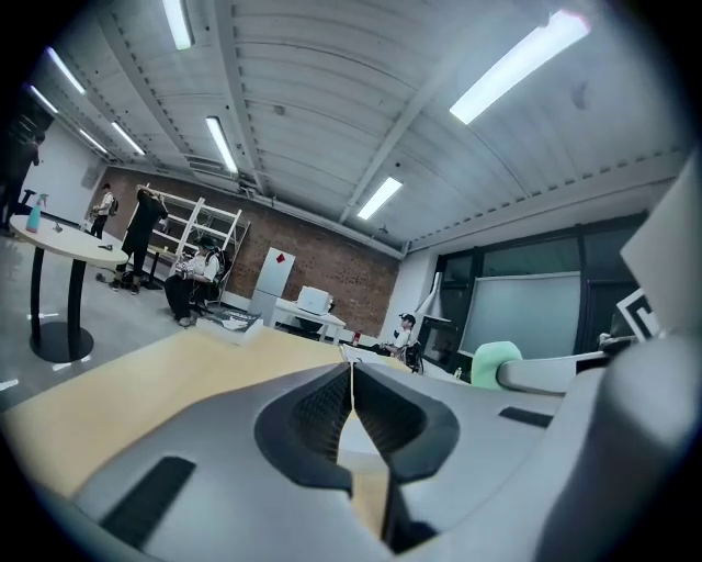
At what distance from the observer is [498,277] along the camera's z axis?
2055mm

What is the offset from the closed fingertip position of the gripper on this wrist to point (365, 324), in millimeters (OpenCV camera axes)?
(354, 1051, 4050)

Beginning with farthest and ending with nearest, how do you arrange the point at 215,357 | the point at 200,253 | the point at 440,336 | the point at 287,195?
1. the point at 287,195
2. the point at 440,336
3. the point at 200,253
4. the point at 215,357

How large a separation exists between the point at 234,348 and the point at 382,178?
2669mm

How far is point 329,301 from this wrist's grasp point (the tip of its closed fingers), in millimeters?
1951

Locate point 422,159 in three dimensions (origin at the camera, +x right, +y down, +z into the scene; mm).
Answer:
(880, -1506, 1694)

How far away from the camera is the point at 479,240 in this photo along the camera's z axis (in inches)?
94.58

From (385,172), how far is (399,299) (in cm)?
279.7

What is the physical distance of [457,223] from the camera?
260.5 cm

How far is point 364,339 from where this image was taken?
13.570 feet

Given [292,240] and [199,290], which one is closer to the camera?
[199,290]

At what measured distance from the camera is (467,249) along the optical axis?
9.213 feet

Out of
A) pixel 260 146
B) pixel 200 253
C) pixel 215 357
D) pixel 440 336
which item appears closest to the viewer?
pixel 215 357

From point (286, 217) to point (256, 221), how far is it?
2.391 ft

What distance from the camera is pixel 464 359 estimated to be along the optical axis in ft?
7.217

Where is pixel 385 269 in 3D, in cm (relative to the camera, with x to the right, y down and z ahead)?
(89.8, -31.3, 433.7)

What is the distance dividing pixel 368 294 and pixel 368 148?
10.343 feet

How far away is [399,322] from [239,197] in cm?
478.5

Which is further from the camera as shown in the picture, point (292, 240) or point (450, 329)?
point (292, 240)

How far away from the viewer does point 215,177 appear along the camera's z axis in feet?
8.806

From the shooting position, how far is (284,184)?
3115 mm

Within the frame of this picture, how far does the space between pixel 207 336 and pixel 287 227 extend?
3675 mm

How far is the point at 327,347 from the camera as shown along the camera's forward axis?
820 mm

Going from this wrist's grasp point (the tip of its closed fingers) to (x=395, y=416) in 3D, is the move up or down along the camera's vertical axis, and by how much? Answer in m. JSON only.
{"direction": "down", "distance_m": 0.024}

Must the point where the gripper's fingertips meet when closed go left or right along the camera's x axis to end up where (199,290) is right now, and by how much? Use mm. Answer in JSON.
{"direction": "left", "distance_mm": 2137}

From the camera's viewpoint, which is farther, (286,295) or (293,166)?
(286,295)

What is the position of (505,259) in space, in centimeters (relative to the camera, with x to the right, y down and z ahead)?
(245.4, -34.8, 209.2)
